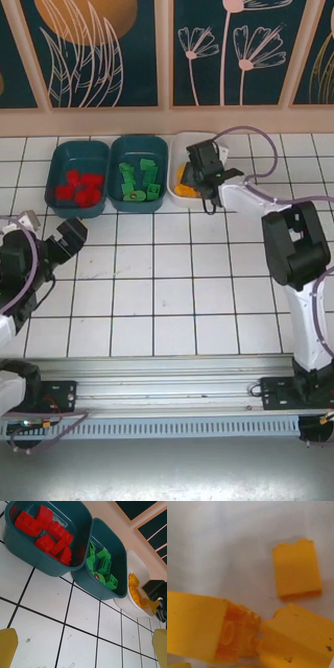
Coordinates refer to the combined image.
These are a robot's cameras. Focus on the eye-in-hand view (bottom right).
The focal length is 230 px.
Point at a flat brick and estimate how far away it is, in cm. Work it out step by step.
Location: (297, 569)
Edge pixels: (292, 543), (300, 598)
Size in the image = sqrt((300 - 292)^2 + (598 - 543)^2) = 56 px
Physical size ≈ 4.1 cm
Depth = focal length * physical size / size in the image = 230 * 4.1 / 56 = 16.8 cm
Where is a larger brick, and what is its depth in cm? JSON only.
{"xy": [301, 645], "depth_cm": 12.4}
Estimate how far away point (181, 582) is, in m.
0.195
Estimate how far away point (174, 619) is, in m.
0.119
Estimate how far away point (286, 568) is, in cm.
16.4
